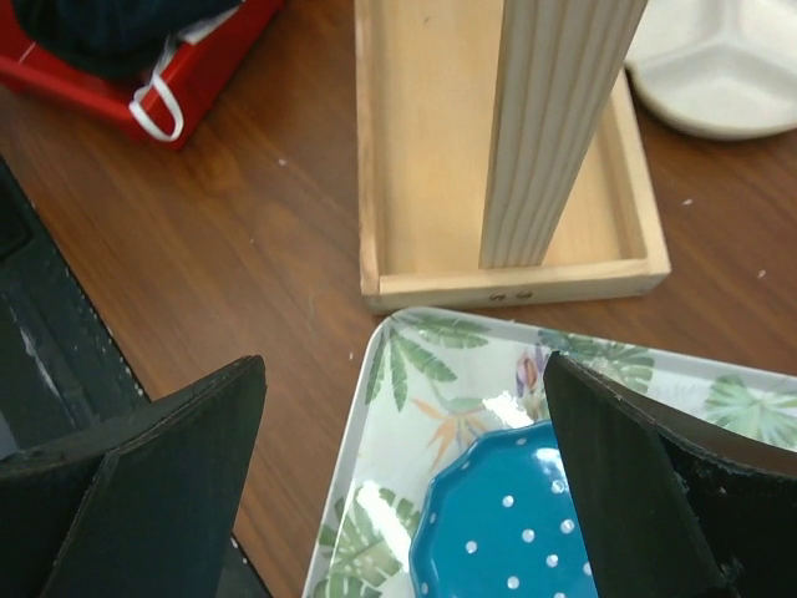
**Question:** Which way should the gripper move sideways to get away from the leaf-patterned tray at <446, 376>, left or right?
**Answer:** left

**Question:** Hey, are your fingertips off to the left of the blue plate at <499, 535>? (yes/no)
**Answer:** yes

